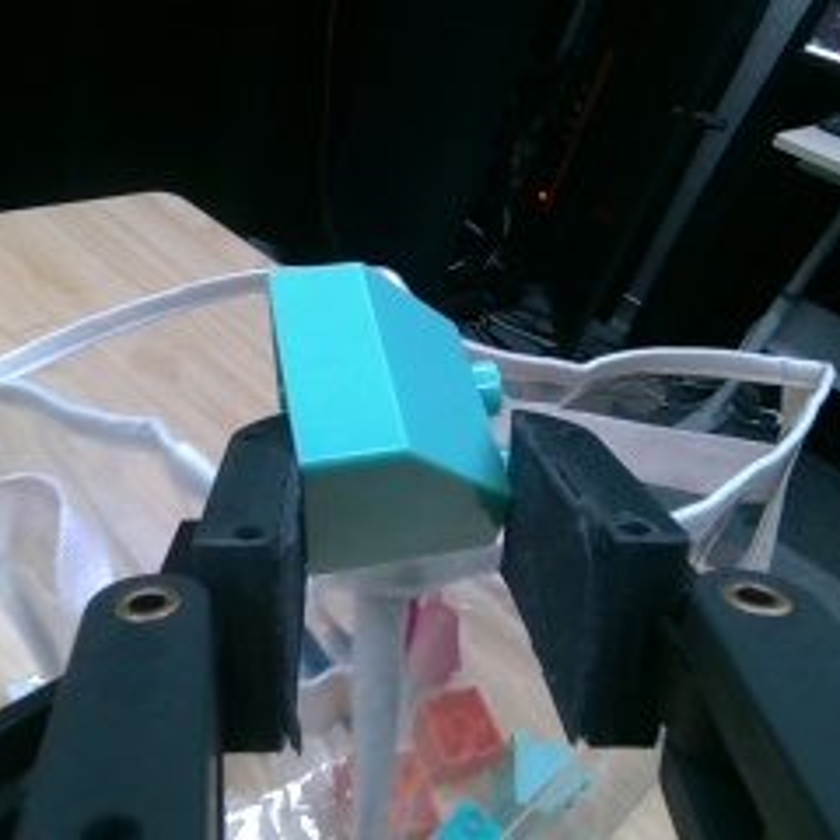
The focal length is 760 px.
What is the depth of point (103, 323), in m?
0.309
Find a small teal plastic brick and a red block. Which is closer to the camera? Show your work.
Small teal plastic brick: pixel (386, 397), depth: about 9.5 cm
Red block: pixel (456, 736), depth: about 32.9 cm
Comparison: 9.5 < 32.9
Answer: small teal plastic brick
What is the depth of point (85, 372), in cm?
48.4
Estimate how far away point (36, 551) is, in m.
0.261
